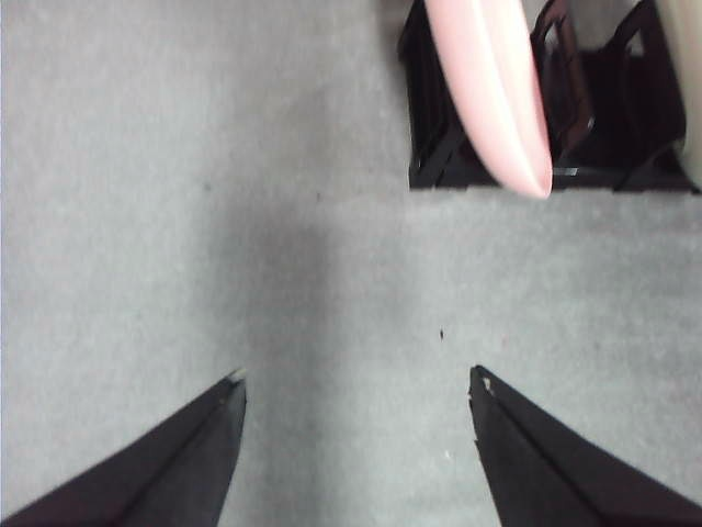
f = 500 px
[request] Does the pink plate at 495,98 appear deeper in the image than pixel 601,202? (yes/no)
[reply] No
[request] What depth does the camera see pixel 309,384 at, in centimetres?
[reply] Approximately 30.3 centimetres
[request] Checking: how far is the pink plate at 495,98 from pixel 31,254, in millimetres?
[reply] Approximately 275 millimetres
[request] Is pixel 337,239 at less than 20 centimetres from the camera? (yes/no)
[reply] No
